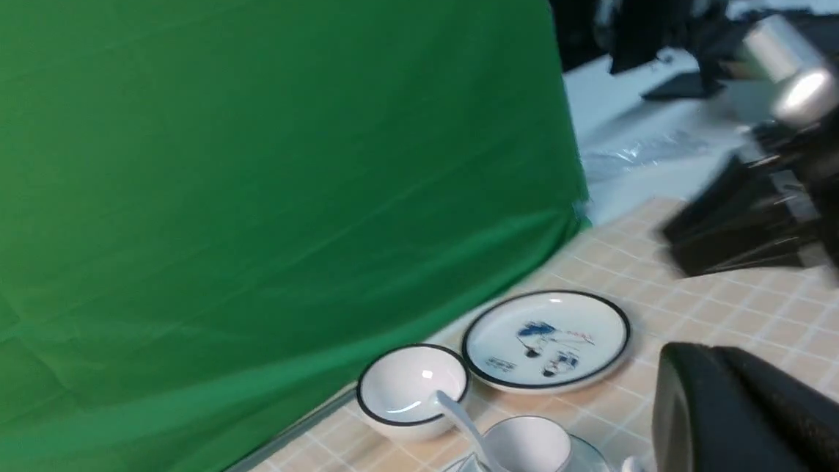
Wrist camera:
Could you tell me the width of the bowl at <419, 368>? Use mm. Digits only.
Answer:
108
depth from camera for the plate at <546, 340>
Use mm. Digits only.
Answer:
752
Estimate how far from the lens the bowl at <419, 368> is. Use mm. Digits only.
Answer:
682
